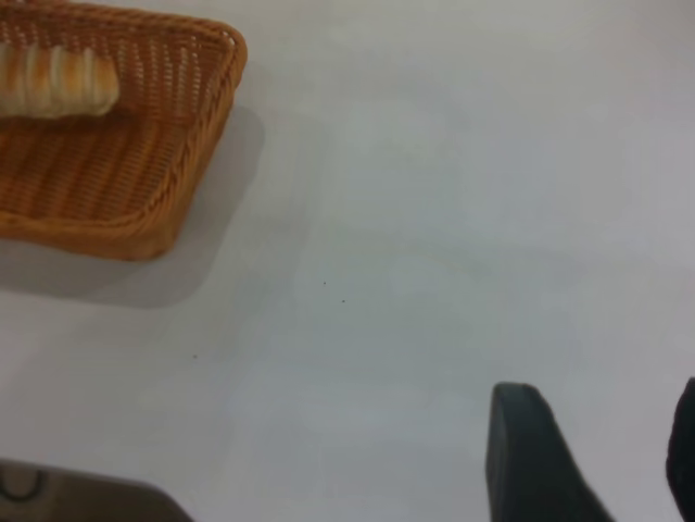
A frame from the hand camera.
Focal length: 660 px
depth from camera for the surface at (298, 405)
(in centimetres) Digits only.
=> 43.3
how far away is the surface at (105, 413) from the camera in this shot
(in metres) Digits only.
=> 0.431
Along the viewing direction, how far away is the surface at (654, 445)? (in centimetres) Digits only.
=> 42.0
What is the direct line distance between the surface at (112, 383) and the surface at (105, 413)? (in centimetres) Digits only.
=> 2.1
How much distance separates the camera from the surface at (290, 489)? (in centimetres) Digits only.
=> 40.6
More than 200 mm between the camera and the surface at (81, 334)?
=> yes
